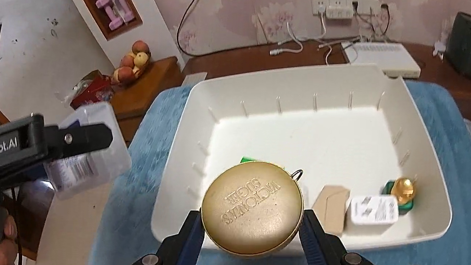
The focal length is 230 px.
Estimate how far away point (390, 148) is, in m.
0.290
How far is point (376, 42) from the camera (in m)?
0.890
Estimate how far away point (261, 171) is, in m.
0.113
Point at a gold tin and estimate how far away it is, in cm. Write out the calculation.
Position in the image: (252, 213)
Edge pixels: (203, 222), (302, 195)
Size in the image = sqrt((302 - 203)**2 + (222 - 195)**2) = 103 px
Physical size ~ 5.0 cm
Distance from the camera = focal length * physical size / size in the image = 230 * 5.0 / 103 = 11.2 cm
